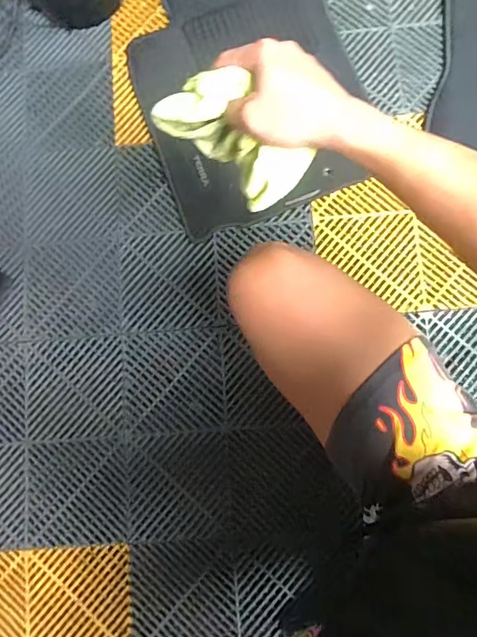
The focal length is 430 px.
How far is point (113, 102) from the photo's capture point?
0.92 metres

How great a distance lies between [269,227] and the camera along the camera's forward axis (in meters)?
0.87

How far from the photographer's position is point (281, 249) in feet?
1.64

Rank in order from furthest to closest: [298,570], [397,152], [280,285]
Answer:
[298,570] → [280,285] → [397,152]

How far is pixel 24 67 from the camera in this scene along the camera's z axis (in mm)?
946

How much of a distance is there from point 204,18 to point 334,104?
2.436ft

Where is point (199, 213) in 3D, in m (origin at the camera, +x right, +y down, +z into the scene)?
(-0.079, -0.214, 0.874)

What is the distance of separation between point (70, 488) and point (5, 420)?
19.7 cm

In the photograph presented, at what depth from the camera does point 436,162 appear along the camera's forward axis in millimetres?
330

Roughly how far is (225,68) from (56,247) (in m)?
0.65

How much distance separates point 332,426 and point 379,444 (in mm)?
56

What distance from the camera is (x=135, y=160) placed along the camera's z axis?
90.3 cm

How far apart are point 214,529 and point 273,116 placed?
73.4cm

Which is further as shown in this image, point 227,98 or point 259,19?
point 259,19

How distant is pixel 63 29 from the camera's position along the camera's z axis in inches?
37.36

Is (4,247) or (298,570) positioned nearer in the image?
(298,570)

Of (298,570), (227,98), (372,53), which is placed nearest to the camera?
(227,98)

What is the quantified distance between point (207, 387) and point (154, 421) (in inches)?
5.02

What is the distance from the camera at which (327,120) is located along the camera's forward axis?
346mm

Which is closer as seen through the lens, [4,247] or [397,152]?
[397,152]

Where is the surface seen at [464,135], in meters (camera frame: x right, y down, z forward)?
(0.443, -0.360, 0.839)

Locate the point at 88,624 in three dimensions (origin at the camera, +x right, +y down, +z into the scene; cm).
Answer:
(-28.7, 58.7, 82.5)

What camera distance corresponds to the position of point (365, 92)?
0.85 m
